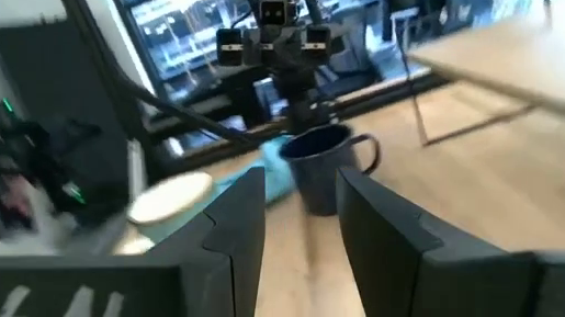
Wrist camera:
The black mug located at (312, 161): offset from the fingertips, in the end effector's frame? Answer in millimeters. 38 mm right, then 143 mm down, then 289 mm forward
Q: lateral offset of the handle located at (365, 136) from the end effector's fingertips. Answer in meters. 0.118 m right
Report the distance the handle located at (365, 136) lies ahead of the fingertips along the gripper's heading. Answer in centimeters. about 35.3 cm
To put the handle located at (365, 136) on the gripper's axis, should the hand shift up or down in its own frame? down
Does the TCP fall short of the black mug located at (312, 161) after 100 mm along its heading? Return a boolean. true
